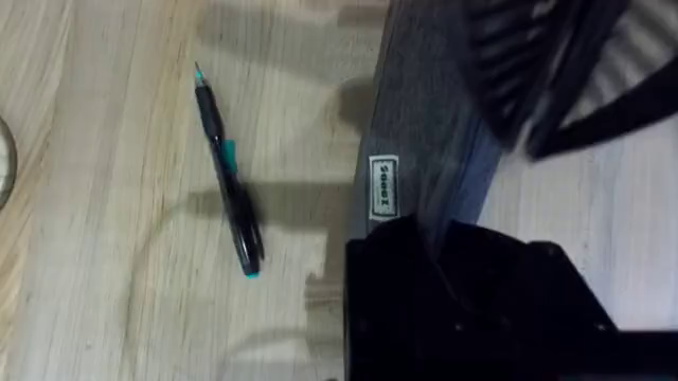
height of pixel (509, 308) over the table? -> 15.4 cm
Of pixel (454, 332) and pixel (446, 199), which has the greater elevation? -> pixel (454, 332)
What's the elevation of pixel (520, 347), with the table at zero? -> 16.8 cm
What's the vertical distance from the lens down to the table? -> 25.8 cm
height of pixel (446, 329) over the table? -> 16.0 cm
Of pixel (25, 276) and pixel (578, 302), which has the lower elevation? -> pixel (25, 276)
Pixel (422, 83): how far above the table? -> 11.8 cm
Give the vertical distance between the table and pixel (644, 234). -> 0.0 cm
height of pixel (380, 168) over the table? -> 8.2 cm
